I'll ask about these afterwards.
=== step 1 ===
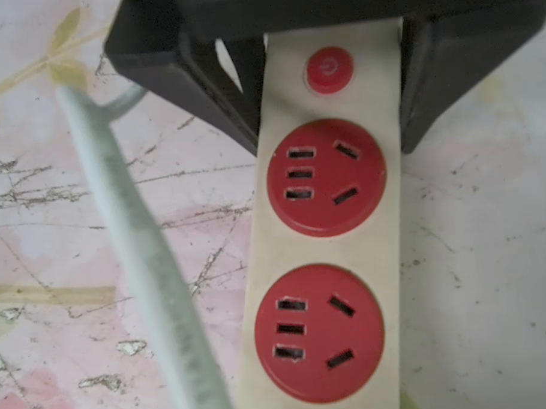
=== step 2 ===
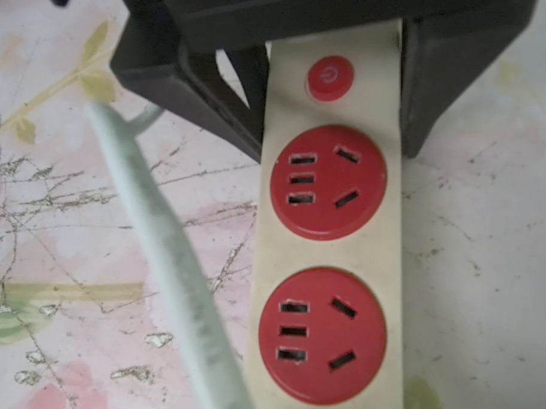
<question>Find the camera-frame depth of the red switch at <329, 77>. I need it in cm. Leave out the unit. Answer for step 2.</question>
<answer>13.7</answer>
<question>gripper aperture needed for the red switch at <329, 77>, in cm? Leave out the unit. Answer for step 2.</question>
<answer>1.6</answer>
